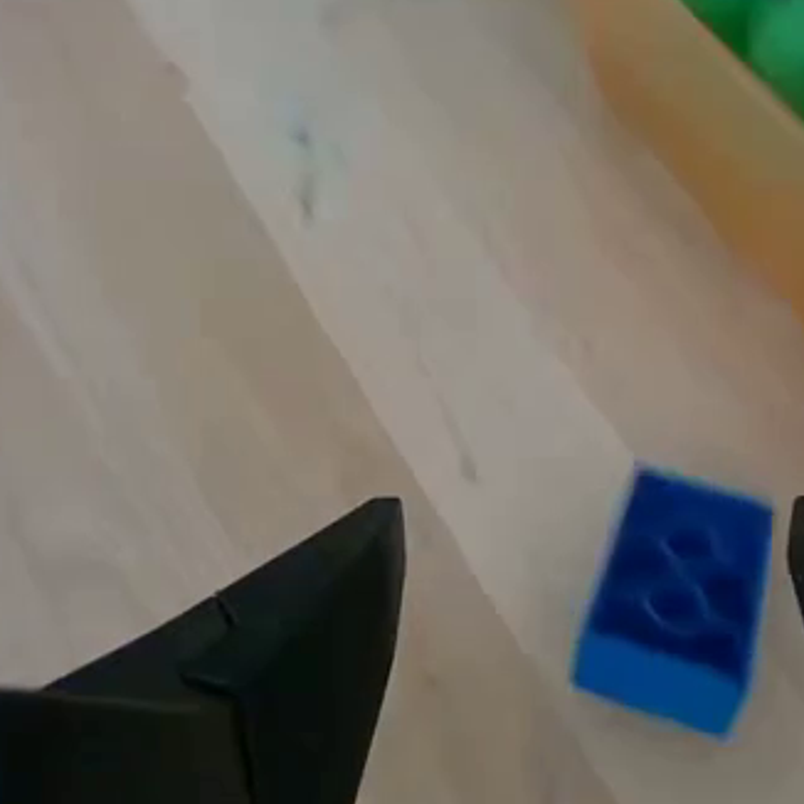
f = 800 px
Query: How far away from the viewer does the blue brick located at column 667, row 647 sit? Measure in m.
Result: Estimated at 0.15 m.
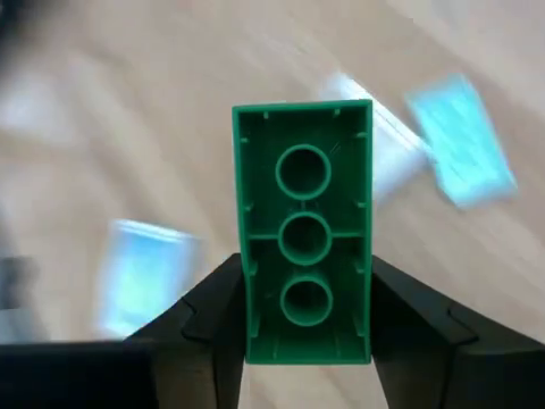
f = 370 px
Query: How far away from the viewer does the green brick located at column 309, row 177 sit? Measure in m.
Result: Estimated at 0.09 m.
